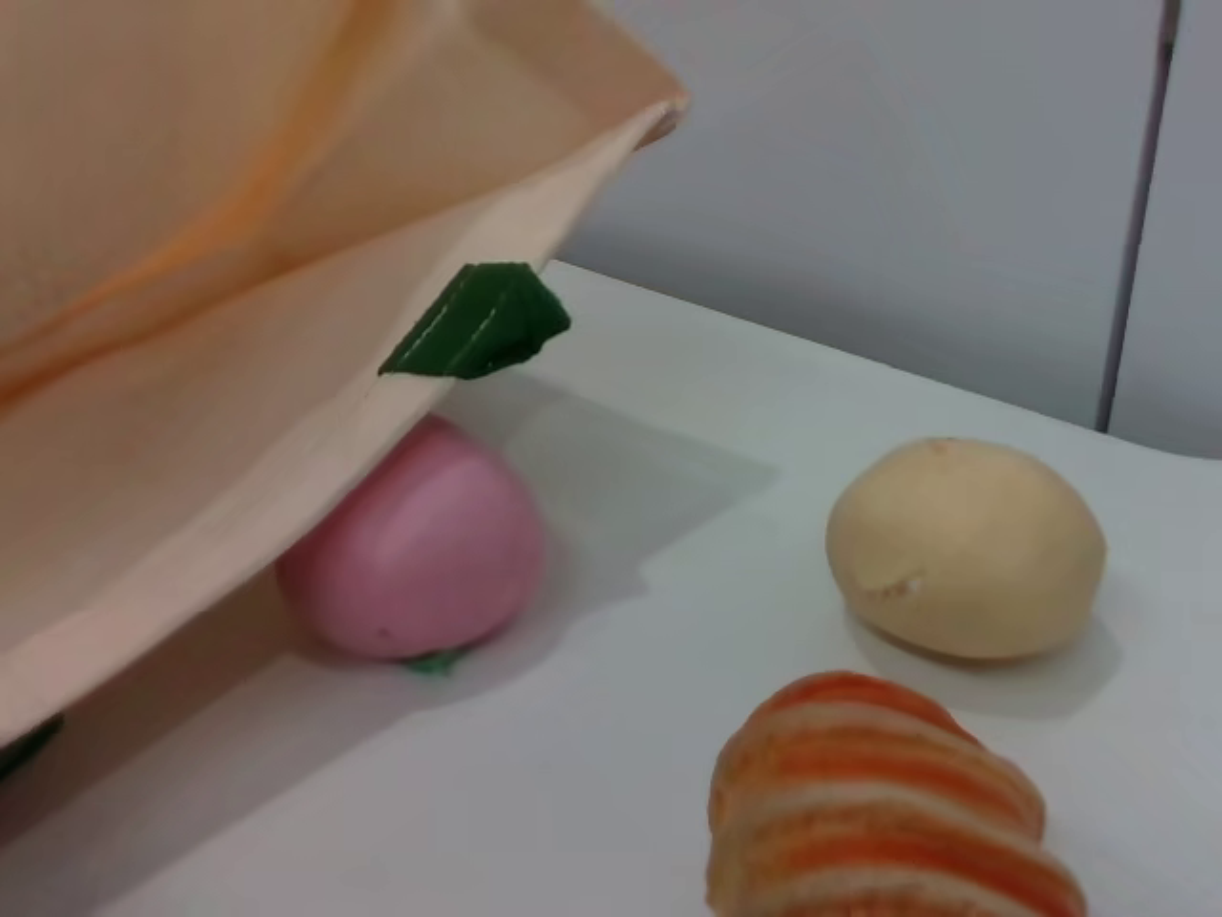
(1) how wide is the round bun, more than 4 cm?
Options: Yes | No
Solution: Yes
(2) From the pink ball at pixel column 411, row 541, how far is the round bun at pixel column 965, row 545?
Options: 22.7 cm | 12.6 cm | 40.9 cm
Solution: 12.6 cm
